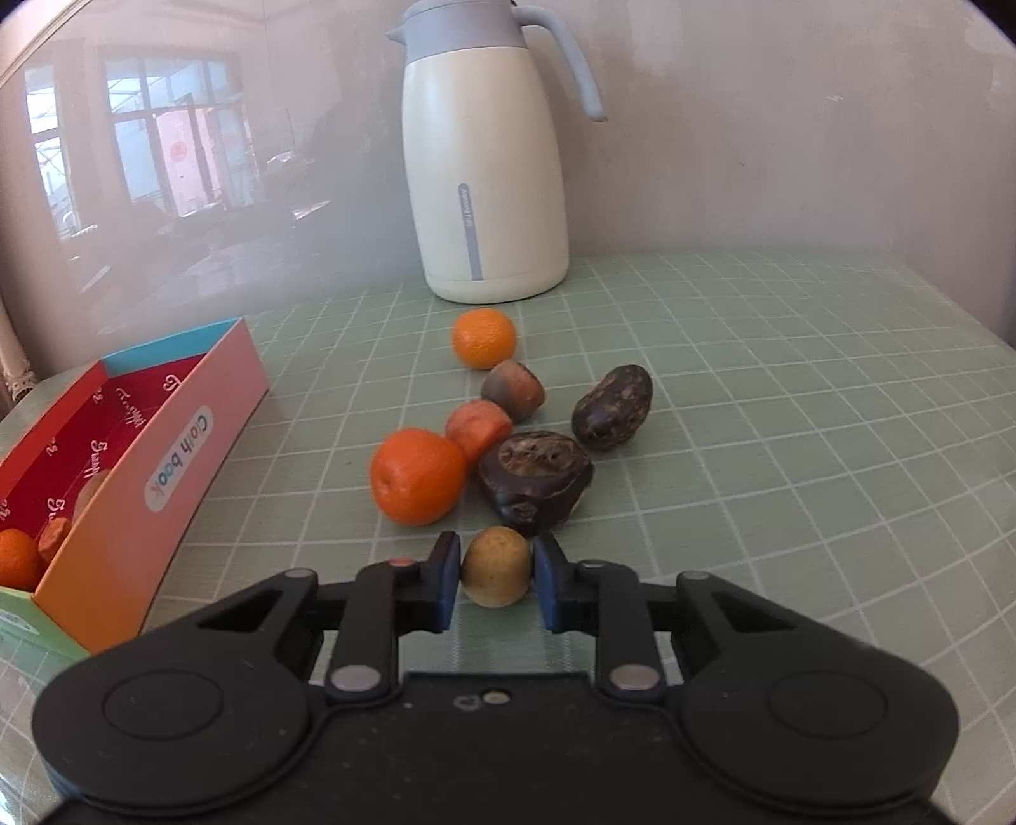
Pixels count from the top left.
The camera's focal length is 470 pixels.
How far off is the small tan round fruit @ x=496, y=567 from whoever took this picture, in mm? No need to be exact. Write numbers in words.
One hundred twenty-nine millimetres.

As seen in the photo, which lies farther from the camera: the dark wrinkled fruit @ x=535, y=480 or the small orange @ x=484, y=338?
The small orange.

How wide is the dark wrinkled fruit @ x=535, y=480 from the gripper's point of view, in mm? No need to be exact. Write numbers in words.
Forty-one millimetres.

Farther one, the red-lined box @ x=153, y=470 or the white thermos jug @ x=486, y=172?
The white thermos jug.

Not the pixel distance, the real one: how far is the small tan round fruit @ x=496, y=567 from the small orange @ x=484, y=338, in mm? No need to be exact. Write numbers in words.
One hundred sixty-nine millimetres.

